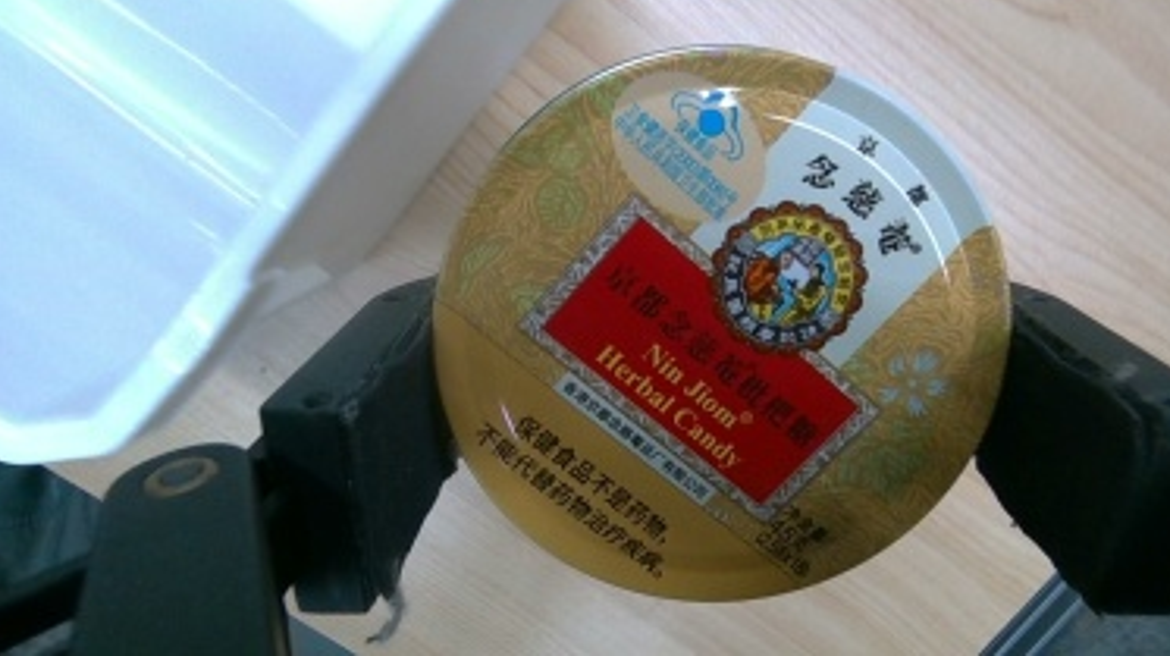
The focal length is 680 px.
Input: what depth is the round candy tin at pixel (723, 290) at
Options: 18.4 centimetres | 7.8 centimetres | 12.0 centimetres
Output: 7.8 centimetres
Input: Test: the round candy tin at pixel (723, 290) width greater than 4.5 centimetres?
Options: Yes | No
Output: Yes
